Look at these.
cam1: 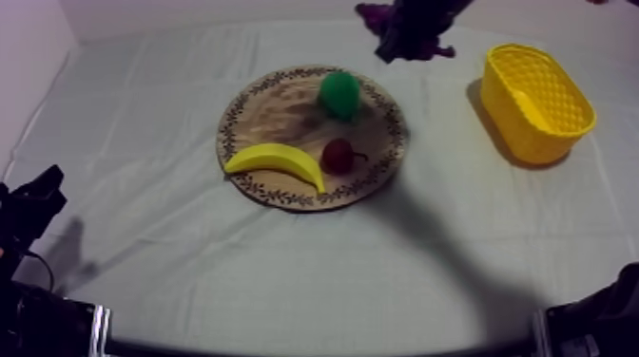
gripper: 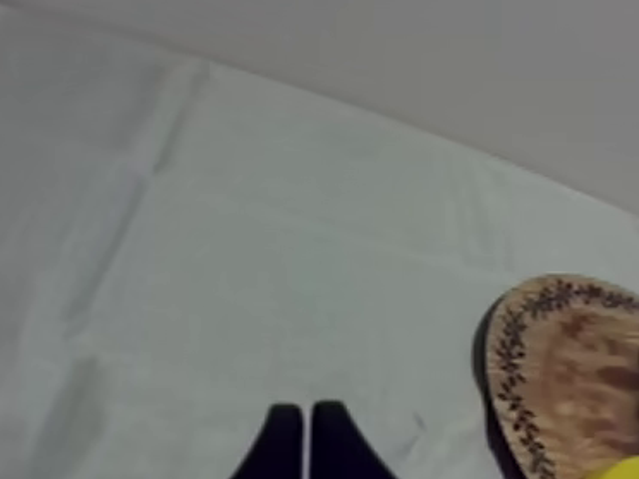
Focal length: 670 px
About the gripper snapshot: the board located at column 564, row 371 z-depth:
0.451 m.
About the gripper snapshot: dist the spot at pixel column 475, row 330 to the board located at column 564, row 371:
0.073 m.
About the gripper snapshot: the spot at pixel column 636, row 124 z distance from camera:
0.676 m.
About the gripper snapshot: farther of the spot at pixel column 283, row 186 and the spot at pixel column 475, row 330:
The spot at pixel column 283, row 186.
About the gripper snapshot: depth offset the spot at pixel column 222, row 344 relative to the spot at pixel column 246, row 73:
-0.293 m.
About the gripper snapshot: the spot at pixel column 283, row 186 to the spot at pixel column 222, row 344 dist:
0.188 m.
